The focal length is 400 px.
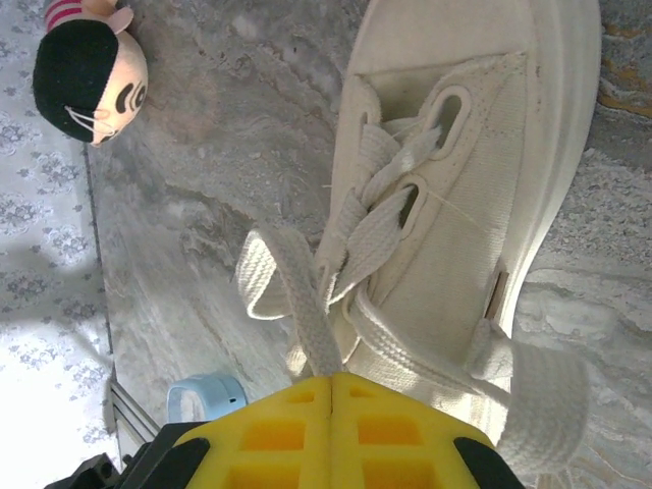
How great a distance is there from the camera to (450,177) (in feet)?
0.433

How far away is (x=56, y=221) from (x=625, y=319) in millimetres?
728

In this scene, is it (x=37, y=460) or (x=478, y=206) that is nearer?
(x=478, y=206)

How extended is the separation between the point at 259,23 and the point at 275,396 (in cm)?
26.6

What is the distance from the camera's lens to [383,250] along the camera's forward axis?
14.0 cm

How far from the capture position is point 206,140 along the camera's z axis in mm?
343

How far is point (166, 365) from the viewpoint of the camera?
0.495 meters

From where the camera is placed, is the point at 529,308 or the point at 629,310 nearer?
the point at 629,310

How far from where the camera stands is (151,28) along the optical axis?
1.272ft

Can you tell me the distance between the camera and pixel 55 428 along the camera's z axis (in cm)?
65.9

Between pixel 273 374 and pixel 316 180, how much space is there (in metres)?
0.165

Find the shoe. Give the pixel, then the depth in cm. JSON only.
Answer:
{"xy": [458, 204], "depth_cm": 13.2}

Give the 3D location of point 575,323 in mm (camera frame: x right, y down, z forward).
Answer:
(99, 32, 158)

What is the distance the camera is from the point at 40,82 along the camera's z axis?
1.111ft

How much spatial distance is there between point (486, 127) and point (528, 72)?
0.062 feet

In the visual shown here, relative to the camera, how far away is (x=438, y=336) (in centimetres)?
13.9

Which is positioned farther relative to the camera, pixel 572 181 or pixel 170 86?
pixel 170 86

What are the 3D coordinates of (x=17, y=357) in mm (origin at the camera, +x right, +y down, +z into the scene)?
(-480, 174, 610)
